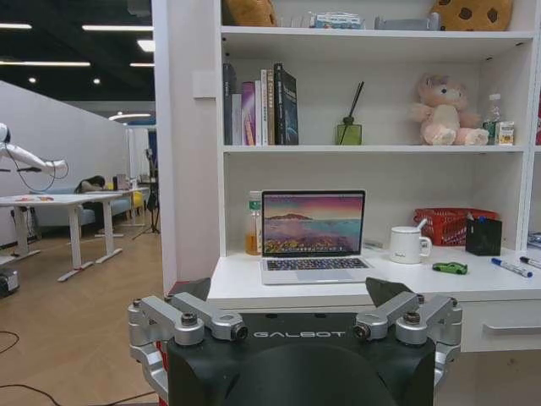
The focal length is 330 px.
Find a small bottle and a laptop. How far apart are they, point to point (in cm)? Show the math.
Small bottle: at (493, 117), depth ≈ 108.9 cm
Laptop: at (313, 228), depth ≈ 94.0 cm
Offset in the image plane ≈ 70.8 cm
Depth offset = 108.9 − 94.0 = 14.9 cm
Straight-line distance = √(offset in the image plane² + depth offset²) = √(70.8² + 14.9²) = 72.4 cm
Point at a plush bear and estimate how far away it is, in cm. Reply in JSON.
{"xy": [445, 124], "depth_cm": 110.2}
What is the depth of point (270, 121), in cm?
101.1
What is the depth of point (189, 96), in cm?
117.8
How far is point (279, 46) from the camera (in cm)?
104.0
